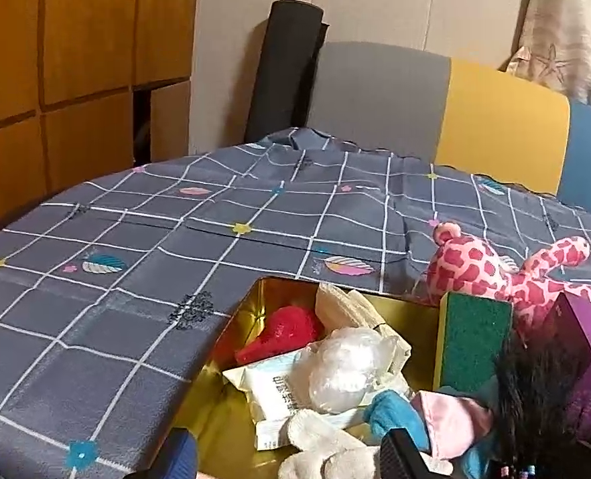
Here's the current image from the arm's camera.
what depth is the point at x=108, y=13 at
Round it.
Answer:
I'd say 88 centimeters.
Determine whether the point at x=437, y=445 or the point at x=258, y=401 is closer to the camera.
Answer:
The point at x=437, y=445 sits closer.
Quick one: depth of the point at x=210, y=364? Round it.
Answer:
30 centimeters from the camera.
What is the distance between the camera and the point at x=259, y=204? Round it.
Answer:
Close to 72 centimeters.
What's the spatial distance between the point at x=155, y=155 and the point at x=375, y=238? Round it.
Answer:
89 centimeters or so.
